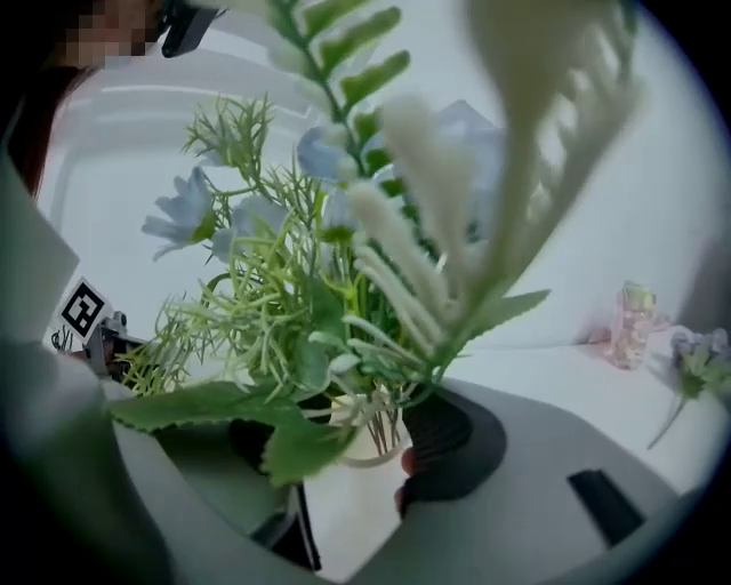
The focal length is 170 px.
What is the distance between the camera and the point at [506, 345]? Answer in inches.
~15.2 in

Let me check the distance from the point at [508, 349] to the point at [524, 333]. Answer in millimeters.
~61 mm

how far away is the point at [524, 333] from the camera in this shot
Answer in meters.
~0.355 m

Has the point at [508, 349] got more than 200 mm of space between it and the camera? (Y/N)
Y

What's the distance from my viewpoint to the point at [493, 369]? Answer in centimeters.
~33.5 cm

